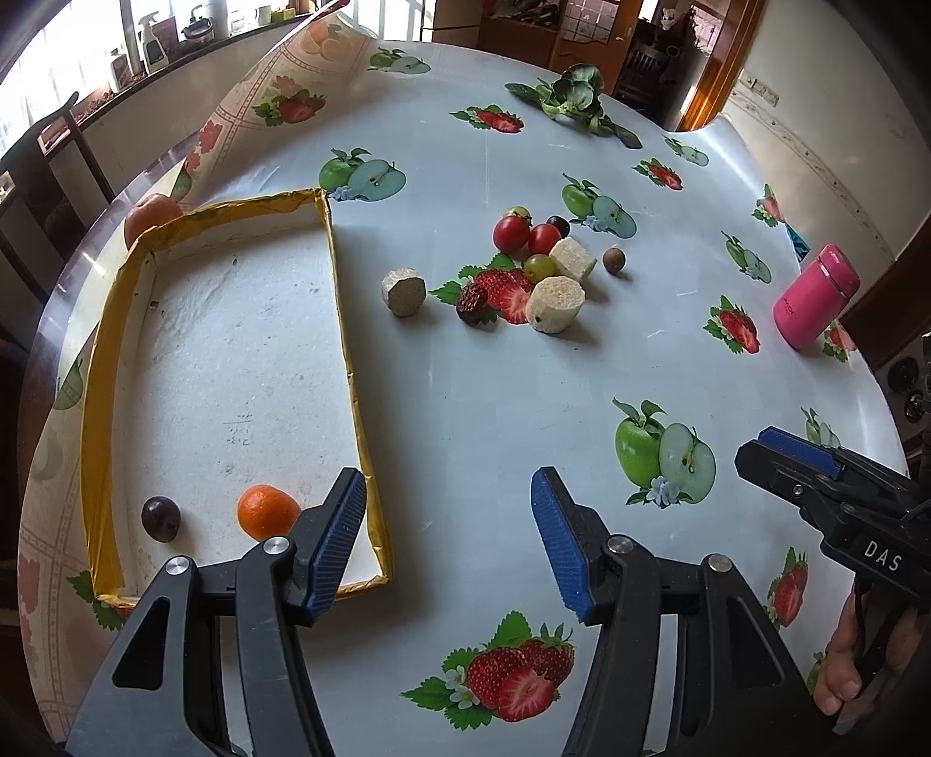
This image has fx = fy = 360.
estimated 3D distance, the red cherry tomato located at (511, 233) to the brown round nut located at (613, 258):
9.8 cm
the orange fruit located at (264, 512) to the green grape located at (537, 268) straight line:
24.8 cm
